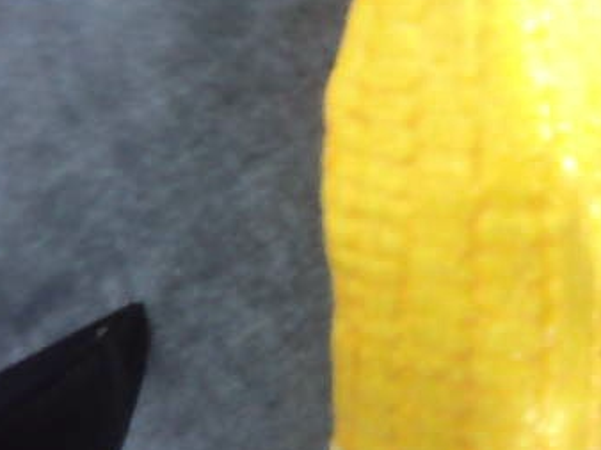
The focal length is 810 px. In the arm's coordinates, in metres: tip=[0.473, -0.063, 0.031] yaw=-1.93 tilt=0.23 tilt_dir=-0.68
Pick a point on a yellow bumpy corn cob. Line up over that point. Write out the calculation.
Yellow bumpy corn cob: pixel (475, 148)
Where the gripper would land: (420, 326)
Gap right in the image ~ 0.005 m
Gap up in the image ~ 0.033 m
Image right, in the arm's axes = (cos(yaw), sin(yaw)) = (cos(-1.93), sin(-1.93)) = (-0.352, -0.936)
Image up, in the arm's axes = (-sin(yaw), cos(yaw)) = (0.936, -0.352)
Move = gap right * image right + gap up * image up = 0.005 * (-0.352, -0.936) + 0.033 * (0.936, -0.352) = (0.029, -0.016) m
Target = tip + move = (0.473, -0.063) + (0.029, -0.016) = (0.502, -0.079) m
Distance to move = sqrt(0.029**2 + (-0.016)**2) = 0.033 m
Lined up to begin with (within 0.02 m)? 0.033 >= 0.02, so no
